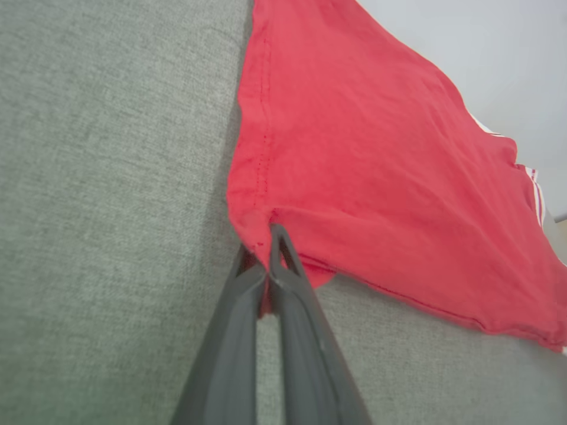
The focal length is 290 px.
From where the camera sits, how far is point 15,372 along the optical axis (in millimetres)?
63

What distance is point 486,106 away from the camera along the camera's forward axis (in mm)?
715

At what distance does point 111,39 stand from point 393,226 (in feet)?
0.553

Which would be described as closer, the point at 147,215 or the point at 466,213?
the point at 147,215

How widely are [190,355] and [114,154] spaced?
0.246ft

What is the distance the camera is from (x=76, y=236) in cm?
8.2

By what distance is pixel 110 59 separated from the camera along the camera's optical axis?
11.1 cm

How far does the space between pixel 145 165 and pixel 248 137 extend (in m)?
0.049

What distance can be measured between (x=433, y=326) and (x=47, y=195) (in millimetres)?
194

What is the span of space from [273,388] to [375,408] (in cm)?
5.6

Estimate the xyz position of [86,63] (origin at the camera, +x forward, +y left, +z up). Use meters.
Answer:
(0.104, 0.076, 0.058)

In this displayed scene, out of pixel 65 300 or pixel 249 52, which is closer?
pixel 65 300

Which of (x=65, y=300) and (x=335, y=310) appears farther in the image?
(x=335, y=310)

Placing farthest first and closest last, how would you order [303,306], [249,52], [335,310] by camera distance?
[249,52], [335,310], [303,306]

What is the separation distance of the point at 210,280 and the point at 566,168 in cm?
120.4

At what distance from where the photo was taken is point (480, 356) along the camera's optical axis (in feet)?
0.612

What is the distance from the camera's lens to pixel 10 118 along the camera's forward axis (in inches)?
3.24

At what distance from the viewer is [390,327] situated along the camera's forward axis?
0.147m

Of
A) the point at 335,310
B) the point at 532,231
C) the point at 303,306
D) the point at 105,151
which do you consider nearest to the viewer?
the point at 303,306

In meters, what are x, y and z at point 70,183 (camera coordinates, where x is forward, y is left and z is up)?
(0.086, 0.069, 0.010)

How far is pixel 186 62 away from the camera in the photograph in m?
0.134

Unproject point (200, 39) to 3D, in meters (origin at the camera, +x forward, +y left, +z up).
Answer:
(0.146, 0.043, 0.090)

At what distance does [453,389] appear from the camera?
162 millimetres
